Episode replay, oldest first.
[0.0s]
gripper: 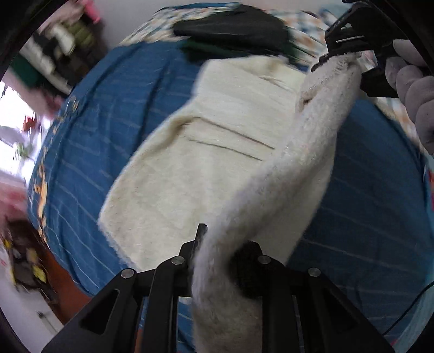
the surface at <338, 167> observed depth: 26.8 cm
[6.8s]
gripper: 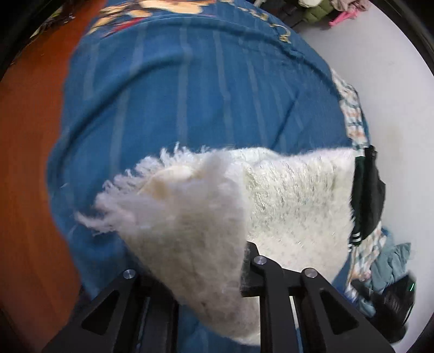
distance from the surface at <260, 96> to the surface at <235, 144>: 11.4 cm
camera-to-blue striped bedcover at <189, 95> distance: 17.9 cm
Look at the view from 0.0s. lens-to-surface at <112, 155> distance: 33.7 cm
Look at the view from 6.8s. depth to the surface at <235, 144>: 20.0 cm
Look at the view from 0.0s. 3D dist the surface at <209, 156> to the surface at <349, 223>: 29.4 cm
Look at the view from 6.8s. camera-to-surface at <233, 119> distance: 20.7 cm
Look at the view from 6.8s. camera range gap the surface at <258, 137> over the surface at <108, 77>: 9.6 cm
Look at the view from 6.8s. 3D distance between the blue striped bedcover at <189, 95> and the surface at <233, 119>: 6.5 cm
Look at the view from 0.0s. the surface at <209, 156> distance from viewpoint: 29.3 cm
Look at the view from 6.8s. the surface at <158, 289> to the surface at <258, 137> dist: 21.4 cm
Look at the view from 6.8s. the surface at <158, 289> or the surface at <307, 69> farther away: The surface at <307, 69>
